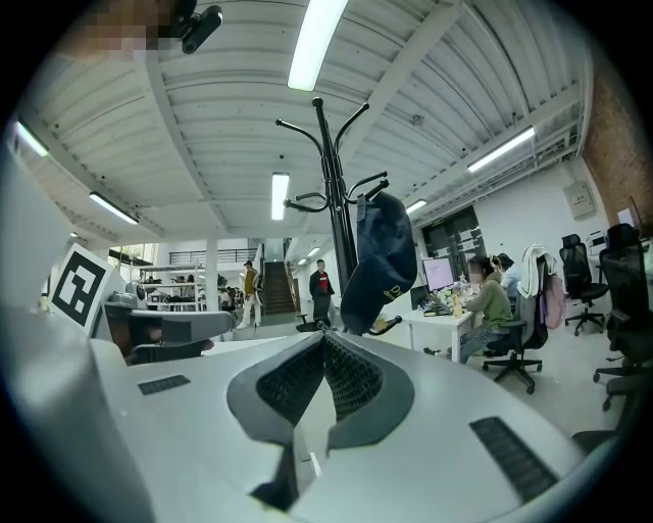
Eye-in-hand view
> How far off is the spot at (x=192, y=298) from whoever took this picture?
~114.7 in
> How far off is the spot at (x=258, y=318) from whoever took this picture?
~147.3 in
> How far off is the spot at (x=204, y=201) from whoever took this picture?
~82.9 in
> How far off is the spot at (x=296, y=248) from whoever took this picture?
~178.1 in
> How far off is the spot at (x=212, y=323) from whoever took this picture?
~5.0 in
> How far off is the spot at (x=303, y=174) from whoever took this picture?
~89.6 in
